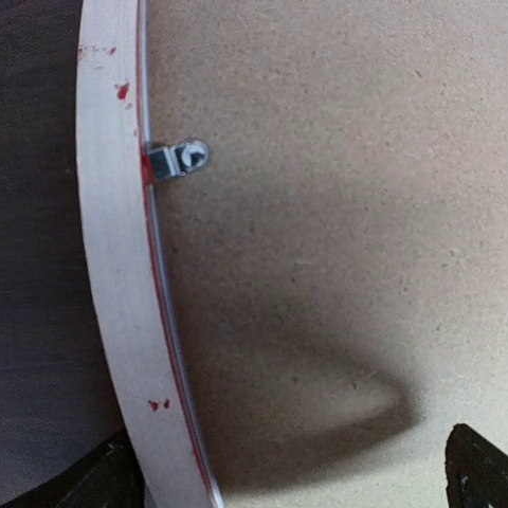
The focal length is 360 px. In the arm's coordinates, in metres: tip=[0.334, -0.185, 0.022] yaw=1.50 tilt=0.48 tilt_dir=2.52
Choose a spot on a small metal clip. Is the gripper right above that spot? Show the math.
Small metal clip: pixel (185, 158)
Where the gripper would land: (292, 438)
Error right in the picture ≈ -0.030 m
Error up in the picture ≈ 0.081 m
Picture right, in the arm's axes = (cos(yaw), sin(yaw)) = (cos(1.50), sin(1.50)) = (0.071, 0.997)
Picture up, in the arm's axes = (-sin(yaw), cos(yaw)) = (-0.997, 0.071)
Move = error right × picture right + error up × picture up = -0.030 × (0.071, 0.997) + 0.081 × (-0.997, 0.071) = (-0.083, -0.024) m
New position = tip + move = (0.334, -0.185) + (-0.083, -0.024) = (0.251, -0.209) m
Length of the move = √((-0.083)² + (-0.024)²) = 0.086 m
Lined up (within 0.02 m)? 0.086 ≥ 0.02, so no
